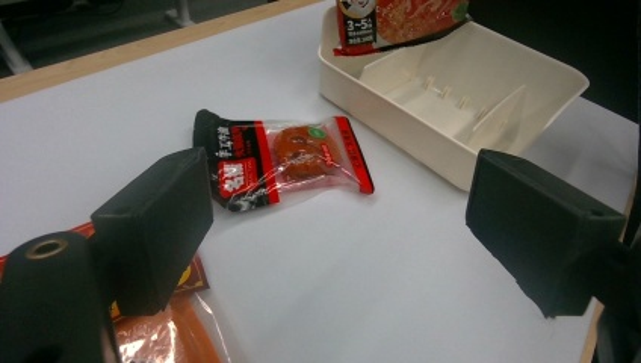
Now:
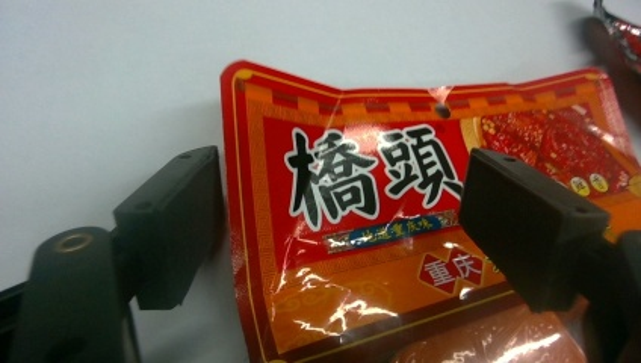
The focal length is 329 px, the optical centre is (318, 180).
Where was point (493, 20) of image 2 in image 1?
[126, 163]
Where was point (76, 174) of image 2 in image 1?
out of view
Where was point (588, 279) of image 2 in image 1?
on the gripper
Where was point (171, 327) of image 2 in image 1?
out of view
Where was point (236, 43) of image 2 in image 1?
out of view
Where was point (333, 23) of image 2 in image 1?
out of view
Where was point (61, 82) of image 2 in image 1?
out of view
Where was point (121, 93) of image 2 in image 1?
out of view
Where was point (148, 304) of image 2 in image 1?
on the gripper
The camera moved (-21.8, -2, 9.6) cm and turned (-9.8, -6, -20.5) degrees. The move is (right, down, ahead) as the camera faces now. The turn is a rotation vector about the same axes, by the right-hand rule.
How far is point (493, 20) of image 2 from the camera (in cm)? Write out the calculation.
Match in image 1: (126, 163)
Lens distortion: small
Corrected for the turn = (126, 163) rotated by (9.8, 6, 20.5) degrees = (190, 49)
Shift in x = 190 - 493 = -303 px
Pixels from centre = 190 - 318 = -128 px
Depth = (focal length × move right - pixels from centre × move ahead) / shift = (329 × (-21.8) - (-128) × 9.6) / (-303) = (-7172.2 - (-1228.8)) / (-303) = -5943.4 / (-303) = 19.6 cm
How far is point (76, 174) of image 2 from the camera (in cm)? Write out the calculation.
Match in image 1: out of view, so can't triangulate
Depth ≈ 9.5 cm
